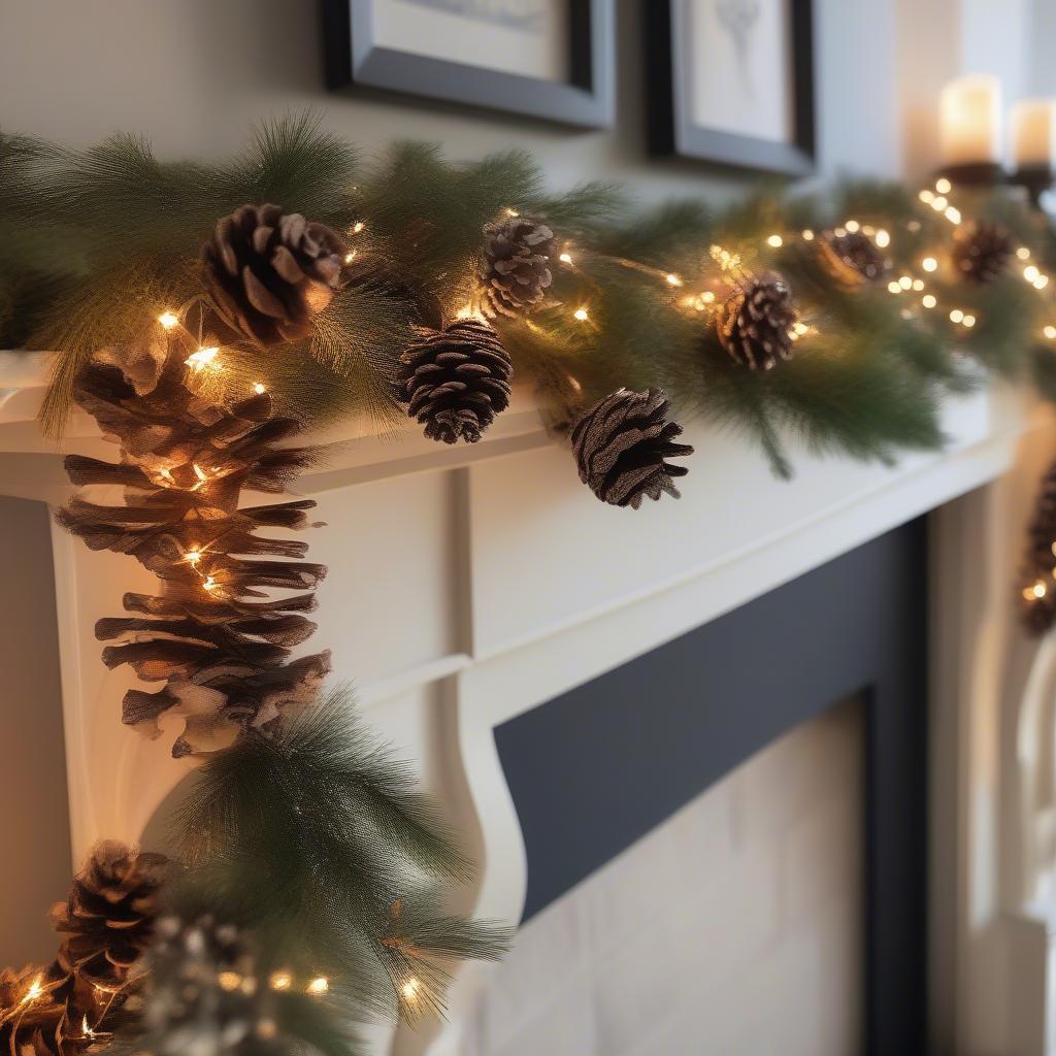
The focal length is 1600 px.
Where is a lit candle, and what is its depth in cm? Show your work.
Location: (970, 121)
Edges: (966, 164), (976, 74)
Size in the image = sqrt((976 - 966)^2 + (164 - 74)^2) = 91 px
Real size ≈ 9.6 cm
Depth = focal length * real size / size in the image = 1600 * 9.6 / 91 = 168.8 cm
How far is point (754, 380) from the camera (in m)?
1.13
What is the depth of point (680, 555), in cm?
123.4
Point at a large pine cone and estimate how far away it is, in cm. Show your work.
Location: (271, 271)
Edges: (202, 250), (334, 291)
Size in the image = sqrt((334 - 202)^2 + (291 - 250)^2) = 138 px
Real size ≈ 7.3 cm
Depth = focal length * real size / size in the image = 1600 * 7.3 / 138 = 84.6 cm
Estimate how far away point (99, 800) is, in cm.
96.8
